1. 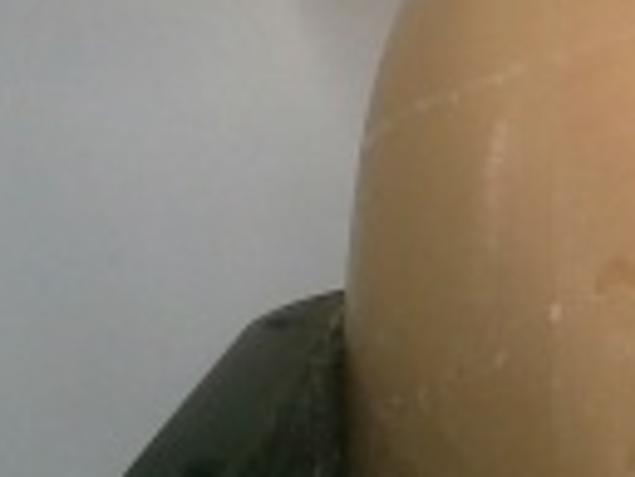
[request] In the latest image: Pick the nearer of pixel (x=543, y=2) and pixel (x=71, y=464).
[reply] pixel (x=543, y=2)
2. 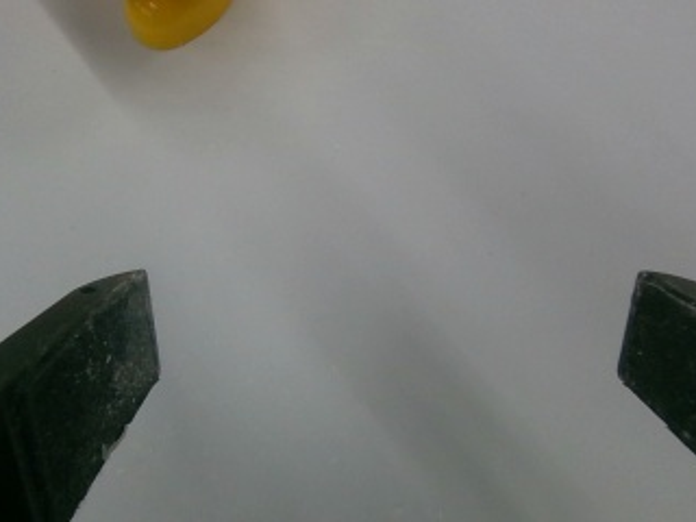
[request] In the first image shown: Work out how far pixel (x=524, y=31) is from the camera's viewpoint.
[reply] roughly 72 millimetres
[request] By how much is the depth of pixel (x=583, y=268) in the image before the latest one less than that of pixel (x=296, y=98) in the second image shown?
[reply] 116 millimetres
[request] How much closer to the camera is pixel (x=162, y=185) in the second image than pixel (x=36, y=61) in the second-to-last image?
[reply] 32 millimetres
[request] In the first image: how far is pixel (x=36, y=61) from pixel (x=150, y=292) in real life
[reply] roughly 44 millimetres
